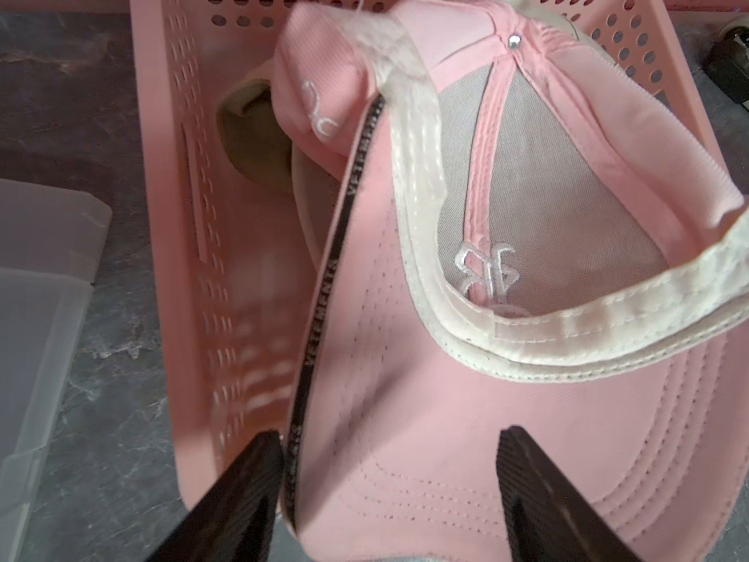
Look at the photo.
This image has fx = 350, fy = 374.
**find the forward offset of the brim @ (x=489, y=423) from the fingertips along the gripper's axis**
Roughly 1.2 inches.

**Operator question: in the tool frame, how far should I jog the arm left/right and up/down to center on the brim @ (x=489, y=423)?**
1.5 inches to the right, 1.2 inches down.

